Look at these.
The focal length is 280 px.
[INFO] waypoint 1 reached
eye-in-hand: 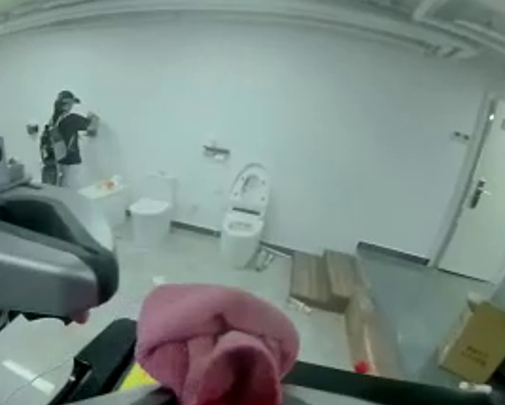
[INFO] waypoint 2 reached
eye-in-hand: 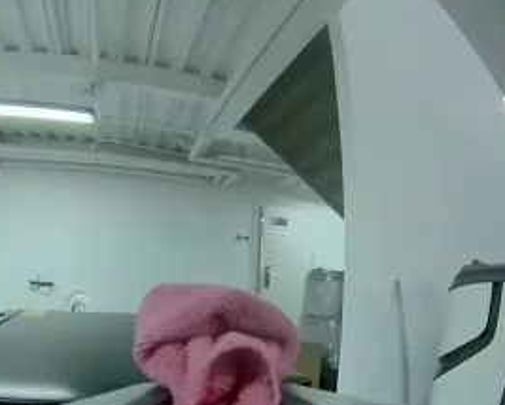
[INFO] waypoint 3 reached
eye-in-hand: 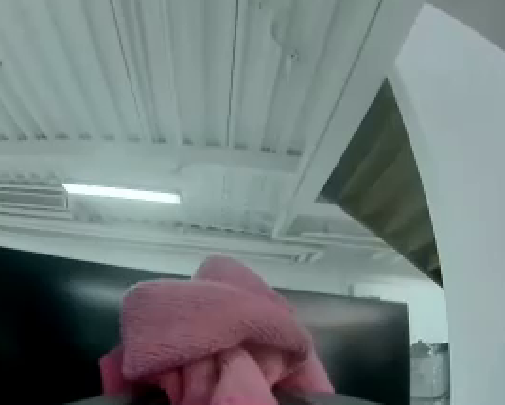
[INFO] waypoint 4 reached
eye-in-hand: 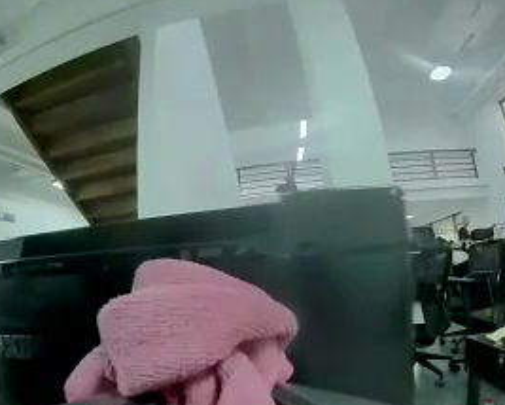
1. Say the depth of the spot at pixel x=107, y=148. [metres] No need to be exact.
2.4m
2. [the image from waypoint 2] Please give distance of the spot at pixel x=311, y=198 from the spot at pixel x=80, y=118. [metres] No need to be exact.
3.5m
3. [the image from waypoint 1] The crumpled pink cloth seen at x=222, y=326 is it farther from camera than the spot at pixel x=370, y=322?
no
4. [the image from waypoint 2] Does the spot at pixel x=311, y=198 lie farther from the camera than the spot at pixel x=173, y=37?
yes
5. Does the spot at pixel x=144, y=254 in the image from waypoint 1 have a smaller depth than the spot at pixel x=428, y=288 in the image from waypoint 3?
yes
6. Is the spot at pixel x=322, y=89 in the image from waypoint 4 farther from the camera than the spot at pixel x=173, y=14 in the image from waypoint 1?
no
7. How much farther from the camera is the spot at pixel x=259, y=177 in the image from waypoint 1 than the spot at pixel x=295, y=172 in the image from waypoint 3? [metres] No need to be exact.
0.6m
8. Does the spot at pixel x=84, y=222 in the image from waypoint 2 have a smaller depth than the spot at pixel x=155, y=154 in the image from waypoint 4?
no
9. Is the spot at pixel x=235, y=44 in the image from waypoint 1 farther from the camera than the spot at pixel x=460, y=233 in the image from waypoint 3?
yes
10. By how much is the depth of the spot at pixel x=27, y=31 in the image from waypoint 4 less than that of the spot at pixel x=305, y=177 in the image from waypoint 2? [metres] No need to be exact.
1.5m
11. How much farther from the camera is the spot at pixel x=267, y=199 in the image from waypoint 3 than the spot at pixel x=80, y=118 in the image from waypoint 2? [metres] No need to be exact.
1.0m
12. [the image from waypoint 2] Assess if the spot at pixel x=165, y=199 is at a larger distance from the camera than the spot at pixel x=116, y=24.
yes
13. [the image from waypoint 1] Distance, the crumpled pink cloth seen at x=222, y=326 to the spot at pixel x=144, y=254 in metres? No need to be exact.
2.9m
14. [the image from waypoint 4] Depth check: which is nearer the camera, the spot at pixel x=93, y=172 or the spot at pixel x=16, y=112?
the spot at pixel x=16, y=112
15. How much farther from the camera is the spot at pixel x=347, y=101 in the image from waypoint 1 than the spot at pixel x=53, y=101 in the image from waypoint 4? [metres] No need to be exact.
0.9m
